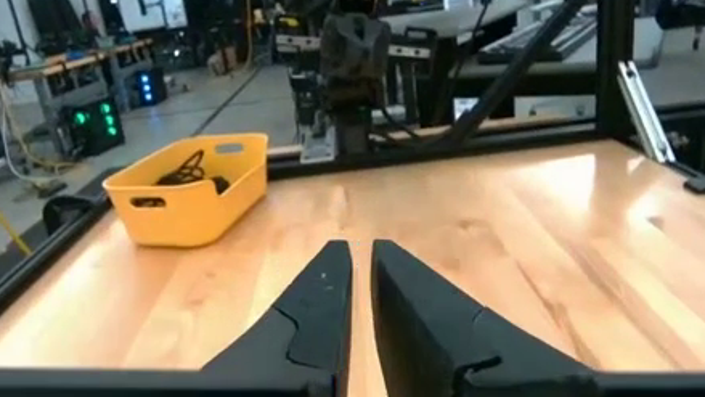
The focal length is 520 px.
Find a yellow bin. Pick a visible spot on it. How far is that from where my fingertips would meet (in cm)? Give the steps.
Where the fingertips would meet: pixel (357, 270), depth ≈ 11.0 cm
Yellow bin: pixel (174, 216), depth ≈ 55.9 cm
Forward = object depth - fingertip depth = 55.9 - 11.0 = 44.9 cm
Right of the fingertips ≈ -15.5 cm
Down from the fingertips ≈ 2.0 cm
Straight-line distance = sqrt(forward^2 + right^2 + down^2) = sqrt(44.9^2 + (-15.5)^2 + 2.0^2) = 47.5 cm
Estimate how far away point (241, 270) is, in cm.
51.3
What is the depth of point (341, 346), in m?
0.067
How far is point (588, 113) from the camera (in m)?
0.776
